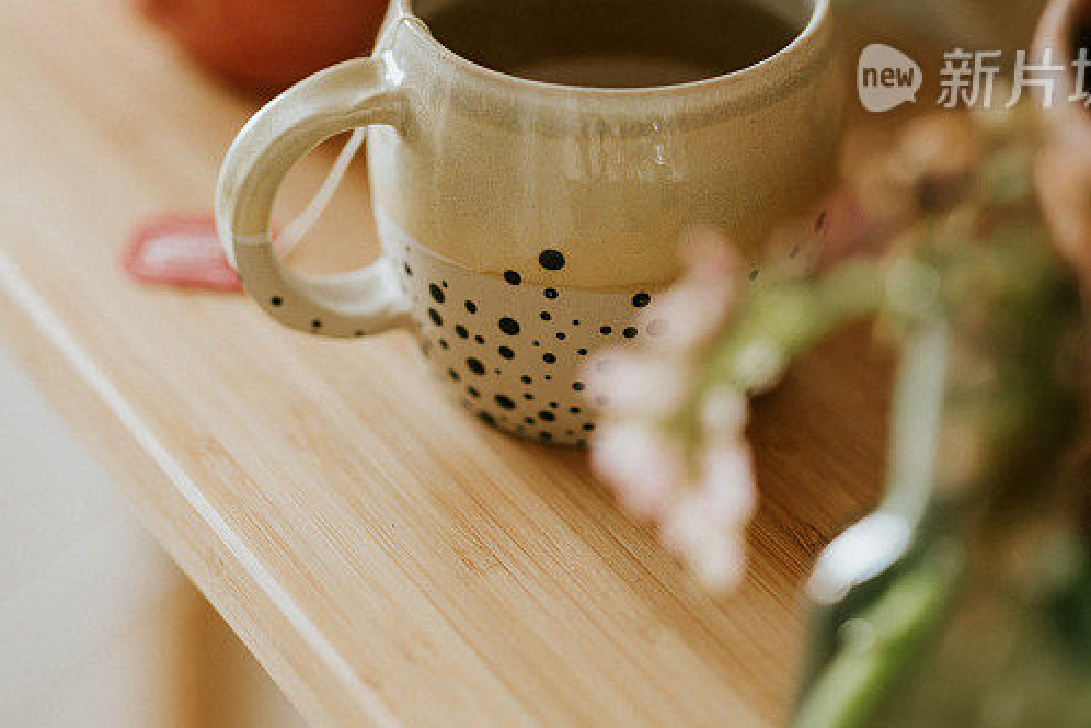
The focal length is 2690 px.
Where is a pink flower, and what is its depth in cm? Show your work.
Pixel: (684, 422)
Endpoints: (684, 246), (710, 588)
Size in pixels = √((710 − 684)² + (588 − 246)²) = 343 px
Physical size ≈ 5.1 cm
Distance from the camera = focal length × physical size / size in pixels = 2690 × 5.1 / 343 = 40.0 cm
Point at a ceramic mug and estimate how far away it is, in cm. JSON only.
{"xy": [546, 158], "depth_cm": 50.2}
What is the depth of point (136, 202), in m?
0.64
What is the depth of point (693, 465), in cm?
39.5
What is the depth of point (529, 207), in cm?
50.7
